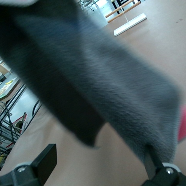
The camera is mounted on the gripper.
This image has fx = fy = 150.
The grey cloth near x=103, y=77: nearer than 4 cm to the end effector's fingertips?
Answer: no
